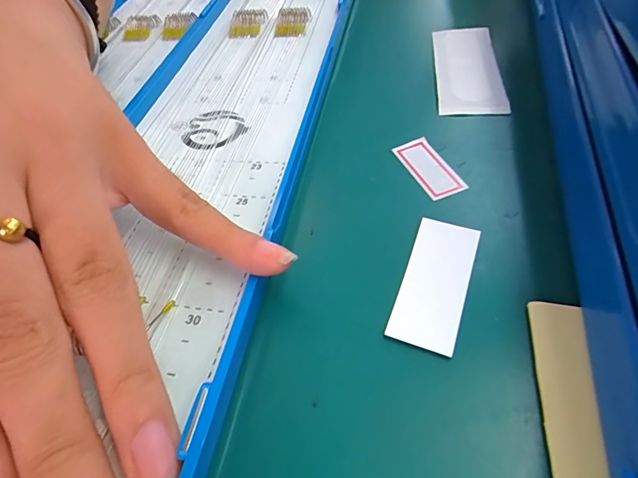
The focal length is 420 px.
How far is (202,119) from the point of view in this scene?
7.74 inches

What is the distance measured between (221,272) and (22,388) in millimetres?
60

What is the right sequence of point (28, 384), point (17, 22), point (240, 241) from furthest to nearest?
point (17, 22) → point (240, 241) → point (28, 384)

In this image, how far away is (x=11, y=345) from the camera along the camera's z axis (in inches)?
3.62

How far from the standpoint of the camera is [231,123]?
192mm

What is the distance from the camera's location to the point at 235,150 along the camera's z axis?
0.18m

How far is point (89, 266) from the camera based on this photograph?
0.10 metres

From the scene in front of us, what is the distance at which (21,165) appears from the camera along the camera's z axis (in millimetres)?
108

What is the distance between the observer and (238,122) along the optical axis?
0.631 ft

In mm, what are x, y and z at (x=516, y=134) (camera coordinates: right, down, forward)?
(79, -42, 167)

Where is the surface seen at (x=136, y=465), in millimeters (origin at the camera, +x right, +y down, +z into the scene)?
(-41, 51, 94)

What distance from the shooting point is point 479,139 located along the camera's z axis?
6.76 inches

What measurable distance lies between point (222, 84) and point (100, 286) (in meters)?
0.15

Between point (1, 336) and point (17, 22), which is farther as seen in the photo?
point (17, 22)

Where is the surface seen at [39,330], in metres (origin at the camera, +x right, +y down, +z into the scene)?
(-0.064, 0.021, 0.095)

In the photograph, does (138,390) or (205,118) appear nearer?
(138,390)

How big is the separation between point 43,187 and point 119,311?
39 mm

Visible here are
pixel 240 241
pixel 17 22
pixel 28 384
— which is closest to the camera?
pixel 28 384

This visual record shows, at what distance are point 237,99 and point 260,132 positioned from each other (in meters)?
0.03

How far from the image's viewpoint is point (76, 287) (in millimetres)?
101

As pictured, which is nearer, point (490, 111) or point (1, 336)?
point (1, 336)

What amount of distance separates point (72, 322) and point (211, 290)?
0.04 meters

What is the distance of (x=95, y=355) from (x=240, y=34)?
21.7 centimetres
